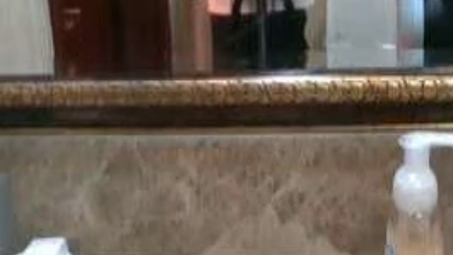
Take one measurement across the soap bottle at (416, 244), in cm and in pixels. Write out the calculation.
Actual size ≈ 5.1 cm
Endpoints: (387, 243), (444, 246)
Size in the image = √((444 − 387)² + (246 − 243)²) = 57 px
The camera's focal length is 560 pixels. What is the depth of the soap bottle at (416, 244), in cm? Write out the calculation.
Distance from the camera = focal length × actual size ÷ size in the image = 560 × 5.1 ÷ 57 = 50.1 cm
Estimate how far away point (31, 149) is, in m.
0.657
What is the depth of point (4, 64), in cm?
102.9
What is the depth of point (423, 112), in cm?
60.2
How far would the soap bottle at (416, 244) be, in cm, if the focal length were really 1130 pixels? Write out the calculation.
Distance from the camera = focal length × actual size ÷ size in the image = 1130 × 5.1 ÷ 57 = 101.1 cm
